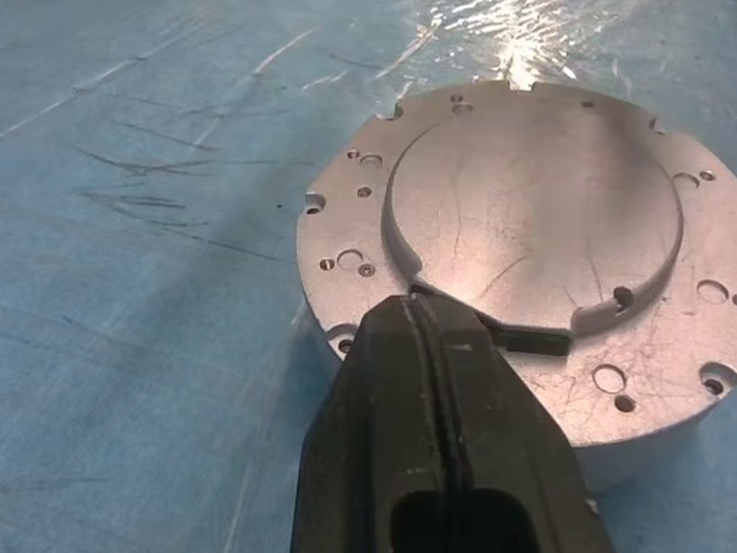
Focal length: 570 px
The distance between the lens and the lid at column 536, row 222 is 12 centimetres.
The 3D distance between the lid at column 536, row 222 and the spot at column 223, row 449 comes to 8 centimetres.
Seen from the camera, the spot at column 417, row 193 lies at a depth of 12 centimetres.
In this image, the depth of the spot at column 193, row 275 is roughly 16 centimetres.
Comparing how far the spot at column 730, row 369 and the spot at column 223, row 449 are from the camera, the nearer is the spot at column 730, row 369.
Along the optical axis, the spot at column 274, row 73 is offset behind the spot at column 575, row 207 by 14 centimetres.
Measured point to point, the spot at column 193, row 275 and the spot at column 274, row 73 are 13 centimetres apart.
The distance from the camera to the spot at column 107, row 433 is 13 centimetres.
